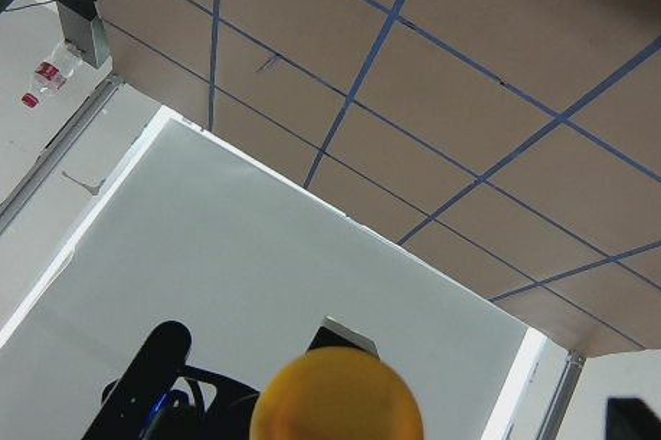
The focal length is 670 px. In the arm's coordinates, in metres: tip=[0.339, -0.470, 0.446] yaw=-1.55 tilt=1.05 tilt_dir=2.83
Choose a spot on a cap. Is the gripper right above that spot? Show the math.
Cap: pixel (336, 433)
Going straight down, the gripper lands: above the image
Gap right in the image: about -0.011 m
Gap up in the image: about 0.005 m (as if seen from straight overhead; perspective puts the point's pixel below the landing spot)
Image right, in the arm's axes = (cos(yaw), sin(yaw)) = (cos(-1.55), sin(-1.55)) = (0.021, -1.000)
Image up, in the arm's axes = (-sin(yaw), cos(yaw)) = (1.000, 0.021)
Move = gap right * image right + gap up * image up = -0.011 * (0.021, -1.000) + 0.005 * (1.000, 0.021) = (0.005, 0.011) m
Target = tip + move = (0.339, -0.470) + (0.005, 0.011) = (0.344, -0.459) m
Distance to move = sqrt(0.005^2 + 0.011^2) = 0.012 m
Lined up (within 0.02 m)? 0.012 < 0.02, so yes
